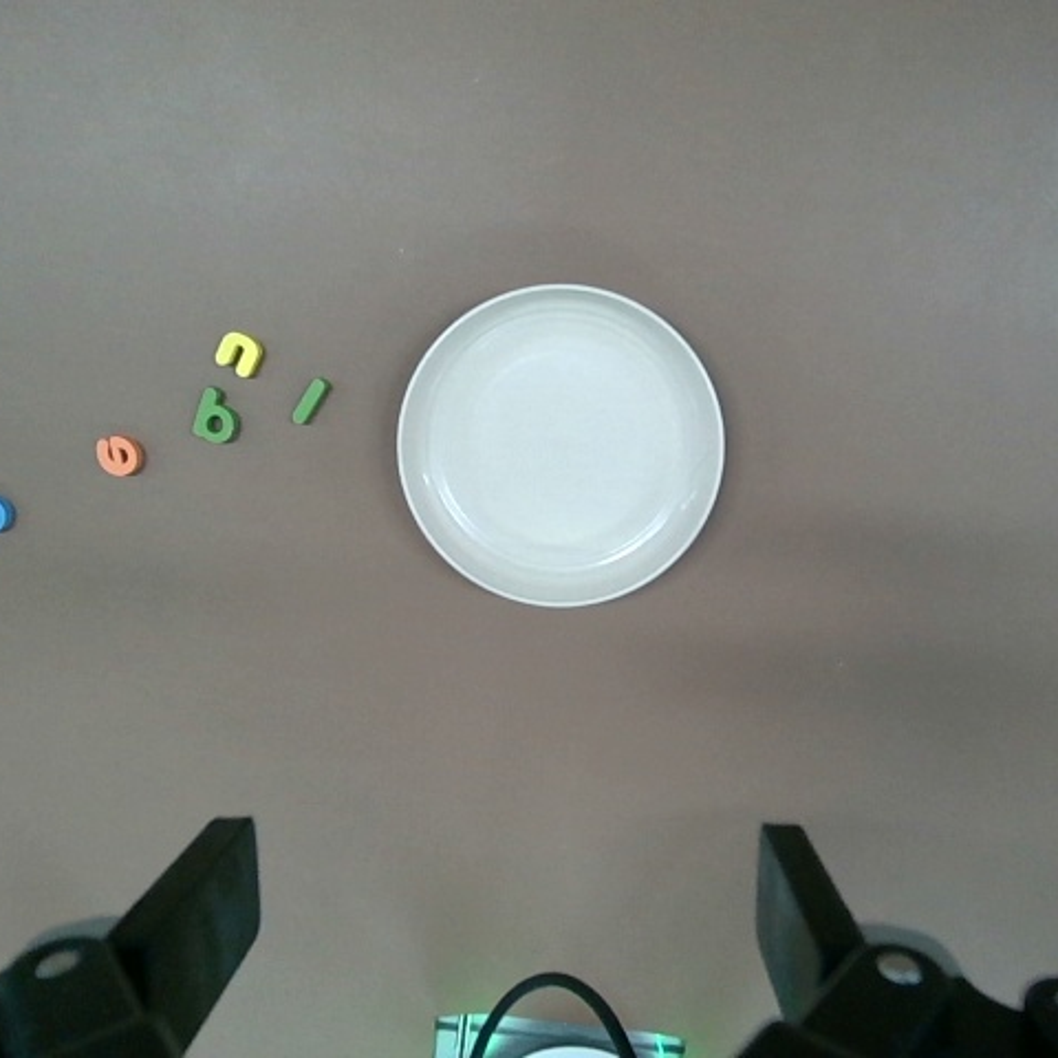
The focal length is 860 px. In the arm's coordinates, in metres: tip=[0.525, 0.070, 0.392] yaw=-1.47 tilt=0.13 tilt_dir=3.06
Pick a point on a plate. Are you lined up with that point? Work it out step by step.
Plate: at (558, 417)
Going straight down, the gripper lands at: (562, 477)
Gap right in the picture: about -0.001 m
Gap up in the picture: about 0.038 m
Picture right, in the arm's axes = (cos(yaw), sin(yaw)) = (cos(-1.47), sin(-1.47)) = (0.101, -0.995)
Picture up, in the arm's axes = (-sin(yaw), cos(yaw)) = (0.995, 0.101)
Move = gap right * picture right + gap up * picture up = -0.001 * (0.101, -0.995) + 0.038 * (0.995, 0.101) = (0.038, 0.005) m
Goal = tip + move = (0.525, 0.070) + (0.038, 0.005) = (0.563, 0.075) m
Distance to move = sqrt(0.038^2 + 0.005^2) = 0.038 m
Lined up (within 0.02 m)? 0.038 >= 0.02, so no
